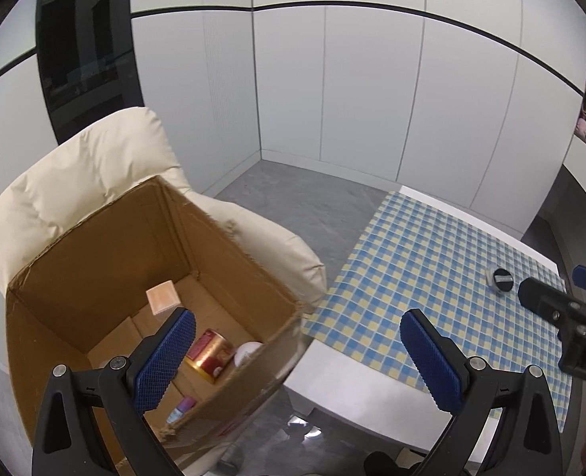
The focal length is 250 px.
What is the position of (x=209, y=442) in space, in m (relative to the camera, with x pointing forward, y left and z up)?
(0.189, 0.094, -0.226)

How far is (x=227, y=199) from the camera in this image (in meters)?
1.31

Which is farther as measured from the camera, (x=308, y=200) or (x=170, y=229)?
(x=308, y=200)

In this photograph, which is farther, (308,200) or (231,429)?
(308,200)

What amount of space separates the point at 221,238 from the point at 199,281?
0.22 m

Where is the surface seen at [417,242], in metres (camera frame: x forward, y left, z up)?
(0.442, -0.248, -0.009)

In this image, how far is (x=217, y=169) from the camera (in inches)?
49.82

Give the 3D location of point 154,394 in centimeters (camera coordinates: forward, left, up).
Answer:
(6.3, 4.9, -5.5)

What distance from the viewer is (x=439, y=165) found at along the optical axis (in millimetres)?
1073

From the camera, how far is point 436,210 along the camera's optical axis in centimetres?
51.4

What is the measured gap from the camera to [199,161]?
112.4 cm

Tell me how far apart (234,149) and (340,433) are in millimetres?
1433

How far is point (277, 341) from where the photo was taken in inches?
6.40

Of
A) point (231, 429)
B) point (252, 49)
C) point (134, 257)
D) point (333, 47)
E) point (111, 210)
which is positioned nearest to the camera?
point (231, 429)

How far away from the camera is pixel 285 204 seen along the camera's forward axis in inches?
49.81

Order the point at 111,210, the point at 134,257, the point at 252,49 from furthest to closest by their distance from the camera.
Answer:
the point at 252,49
the point at 134,257
the point at 111,210

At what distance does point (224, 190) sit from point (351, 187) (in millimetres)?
737

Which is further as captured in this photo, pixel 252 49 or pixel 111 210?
pixel 252 49

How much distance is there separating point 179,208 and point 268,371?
0.23m

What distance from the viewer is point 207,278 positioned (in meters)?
0.40

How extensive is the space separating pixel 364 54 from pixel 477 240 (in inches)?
38.73

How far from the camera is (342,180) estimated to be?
141.4 cm

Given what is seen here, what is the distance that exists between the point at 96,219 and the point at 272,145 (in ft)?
4.56
